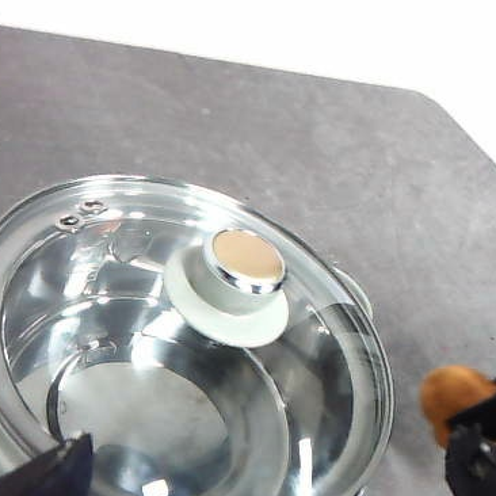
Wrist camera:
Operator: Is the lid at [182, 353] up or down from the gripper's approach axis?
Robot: Down
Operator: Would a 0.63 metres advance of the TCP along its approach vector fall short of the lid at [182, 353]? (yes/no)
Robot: No
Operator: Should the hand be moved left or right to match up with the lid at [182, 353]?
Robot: left
